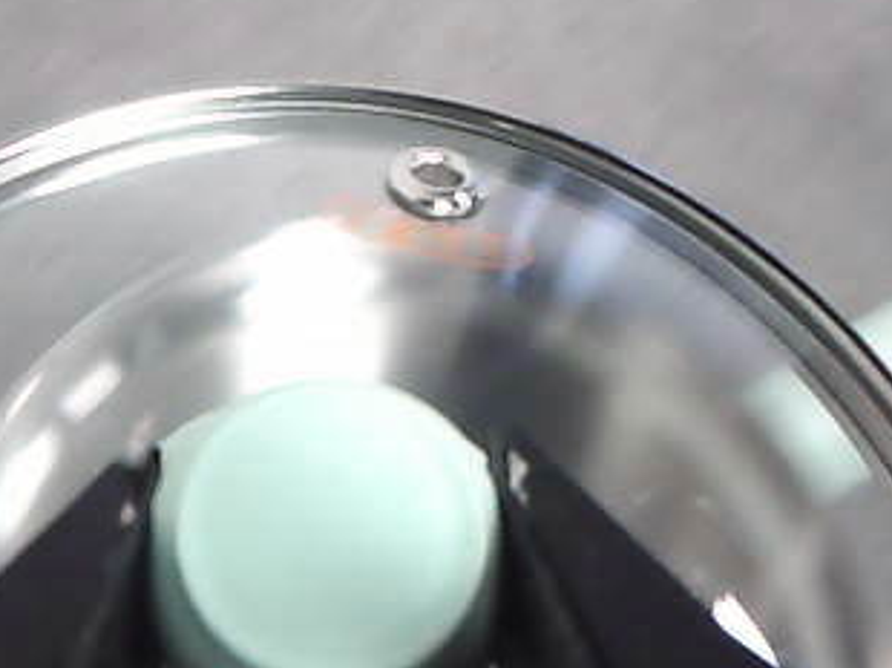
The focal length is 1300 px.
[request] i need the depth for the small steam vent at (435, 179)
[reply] roughly 7 inches
